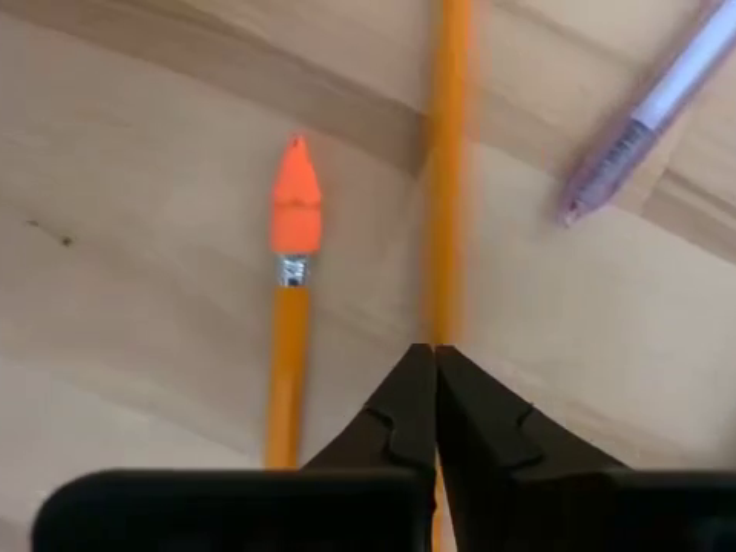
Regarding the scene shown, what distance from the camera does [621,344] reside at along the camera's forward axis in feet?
0.388

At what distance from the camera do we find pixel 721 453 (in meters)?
0.123

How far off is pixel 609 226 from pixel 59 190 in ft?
0.418

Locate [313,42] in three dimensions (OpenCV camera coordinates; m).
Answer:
(-0.012, -0.051, 0.108)

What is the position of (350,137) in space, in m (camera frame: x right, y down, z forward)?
(-0.004, -0.031, 0.112)

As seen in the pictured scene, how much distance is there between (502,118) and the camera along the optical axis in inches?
4.30

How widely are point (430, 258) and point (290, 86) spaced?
0.162 ft

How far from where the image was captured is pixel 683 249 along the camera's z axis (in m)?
0.113

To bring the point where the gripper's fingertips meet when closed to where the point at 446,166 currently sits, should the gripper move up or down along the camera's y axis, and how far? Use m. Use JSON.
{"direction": "up", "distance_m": 0.043}

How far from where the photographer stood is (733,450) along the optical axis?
12.3 centimetres

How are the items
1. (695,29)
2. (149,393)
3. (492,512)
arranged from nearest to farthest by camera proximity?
(492,512) → (695,29) → (149,393)

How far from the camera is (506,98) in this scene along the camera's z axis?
10.8 centimetres

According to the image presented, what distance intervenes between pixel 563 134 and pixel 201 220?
8.5cm

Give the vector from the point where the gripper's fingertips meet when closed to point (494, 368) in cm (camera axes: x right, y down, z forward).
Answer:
(1.6, 0.4, 1.3)

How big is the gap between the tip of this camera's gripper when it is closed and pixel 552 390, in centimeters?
3.4

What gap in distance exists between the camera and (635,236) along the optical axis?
0.371 ft

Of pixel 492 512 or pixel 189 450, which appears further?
pixel 189 450

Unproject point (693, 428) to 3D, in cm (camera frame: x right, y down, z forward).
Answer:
(8.3, 3.9, 12.2)

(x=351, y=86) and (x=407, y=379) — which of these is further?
(x=351, y=86)

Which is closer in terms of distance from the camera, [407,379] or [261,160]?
[407,379]

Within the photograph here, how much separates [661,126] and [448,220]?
5.1 cm

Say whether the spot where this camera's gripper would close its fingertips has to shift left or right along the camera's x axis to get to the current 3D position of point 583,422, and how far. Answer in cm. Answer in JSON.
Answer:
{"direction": "right", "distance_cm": 3.9}

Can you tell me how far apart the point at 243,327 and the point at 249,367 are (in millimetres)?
10

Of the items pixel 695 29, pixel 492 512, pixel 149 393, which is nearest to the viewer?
pixel 492 512

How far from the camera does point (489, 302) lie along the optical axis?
118 millimetres

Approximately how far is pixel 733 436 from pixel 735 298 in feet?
0.121

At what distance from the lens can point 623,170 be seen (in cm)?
10.8
